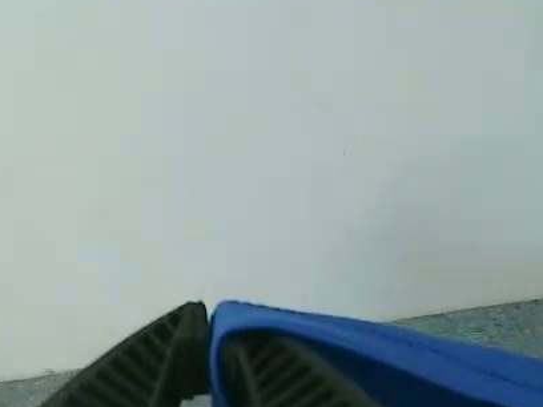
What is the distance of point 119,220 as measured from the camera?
49.8cm

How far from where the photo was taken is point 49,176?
1.547ft

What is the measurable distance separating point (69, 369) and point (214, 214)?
230mm

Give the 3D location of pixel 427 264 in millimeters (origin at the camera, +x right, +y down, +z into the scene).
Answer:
(138, 54, 535)

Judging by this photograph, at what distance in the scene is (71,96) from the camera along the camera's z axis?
43.8cm

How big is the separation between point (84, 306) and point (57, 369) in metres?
0.087

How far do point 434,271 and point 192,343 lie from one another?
0.451 meters

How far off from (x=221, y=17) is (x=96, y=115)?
118 millimetres

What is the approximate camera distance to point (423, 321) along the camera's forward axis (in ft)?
1.832

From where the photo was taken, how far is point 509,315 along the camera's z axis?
54.5 centimetres

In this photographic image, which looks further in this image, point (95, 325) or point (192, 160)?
point (95, 325)

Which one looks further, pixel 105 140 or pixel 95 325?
pixel 95 325

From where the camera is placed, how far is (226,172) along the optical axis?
0.480 meters

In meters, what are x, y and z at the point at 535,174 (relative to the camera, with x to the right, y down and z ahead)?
(0.211, -0.023, 0.494)

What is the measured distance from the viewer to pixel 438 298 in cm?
55.3

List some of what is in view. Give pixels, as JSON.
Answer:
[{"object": "shirt", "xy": [422, 386]}]

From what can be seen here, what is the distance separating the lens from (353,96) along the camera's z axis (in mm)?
453
